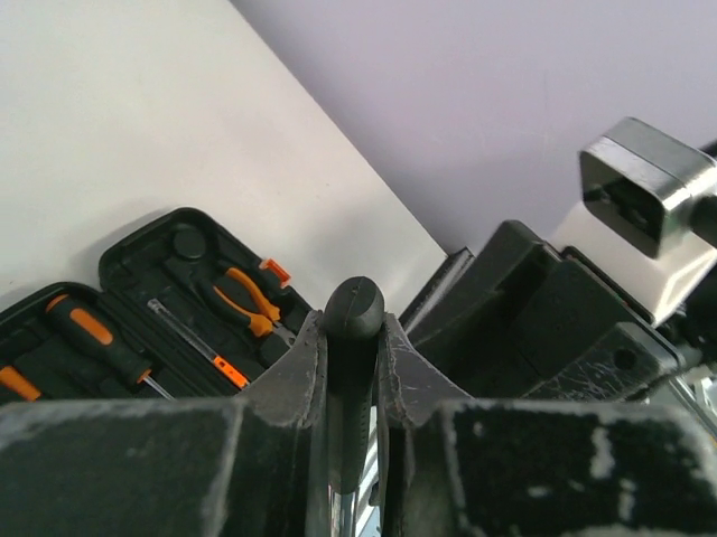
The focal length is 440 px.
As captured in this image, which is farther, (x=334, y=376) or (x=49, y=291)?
(x=49, y=291)

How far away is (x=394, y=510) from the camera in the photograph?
6.7 centimetres

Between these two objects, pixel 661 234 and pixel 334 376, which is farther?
pixel 661 234

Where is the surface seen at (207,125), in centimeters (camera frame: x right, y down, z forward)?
(-21.5, -20.1, 60.6)

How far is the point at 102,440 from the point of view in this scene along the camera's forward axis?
1.27 inches

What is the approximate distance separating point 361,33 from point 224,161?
1.207ft

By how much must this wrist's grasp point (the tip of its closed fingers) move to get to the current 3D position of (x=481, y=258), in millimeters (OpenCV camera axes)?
(59, -24, 57)

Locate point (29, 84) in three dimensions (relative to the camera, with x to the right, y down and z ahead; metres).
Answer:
(-0.365, -0.204, 0.474)

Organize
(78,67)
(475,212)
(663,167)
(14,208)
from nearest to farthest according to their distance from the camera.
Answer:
(663,167) < (14,208) < (78,67) < (475,212)

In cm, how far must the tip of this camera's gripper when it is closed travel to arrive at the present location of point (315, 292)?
42.8

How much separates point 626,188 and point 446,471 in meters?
0.156

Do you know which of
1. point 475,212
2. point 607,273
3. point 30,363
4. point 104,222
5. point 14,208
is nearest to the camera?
point 607,273

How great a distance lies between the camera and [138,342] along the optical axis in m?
0.382

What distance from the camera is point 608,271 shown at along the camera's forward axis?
7.27 inches

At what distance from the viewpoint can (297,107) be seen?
0.760m

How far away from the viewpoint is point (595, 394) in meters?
0.161

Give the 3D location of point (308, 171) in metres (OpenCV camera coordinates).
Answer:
(-0.084, -0.155, 0.690)

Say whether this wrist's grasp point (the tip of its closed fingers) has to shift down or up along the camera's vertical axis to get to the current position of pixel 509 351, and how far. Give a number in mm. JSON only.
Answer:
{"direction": "down", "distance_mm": 21}

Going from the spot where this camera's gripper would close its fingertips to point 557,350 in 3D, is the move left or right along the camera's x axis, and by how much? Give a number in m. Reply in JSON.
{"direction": "right", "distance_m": 0.088}

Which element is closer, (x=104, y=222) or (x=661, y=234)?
(x=661, y=234)

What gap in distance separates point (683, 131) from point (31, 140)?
81.3 centimetres

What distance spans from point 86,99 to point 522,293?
1.789ft

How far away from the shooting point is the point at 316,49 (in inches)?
32.00

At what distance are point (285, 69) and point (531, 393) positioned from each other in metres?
0.769

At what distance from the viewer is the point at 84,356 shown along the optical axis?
1.185ft

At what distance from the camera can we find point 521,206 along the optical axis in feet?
2.518

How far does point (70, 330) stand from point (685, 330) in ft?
1.383
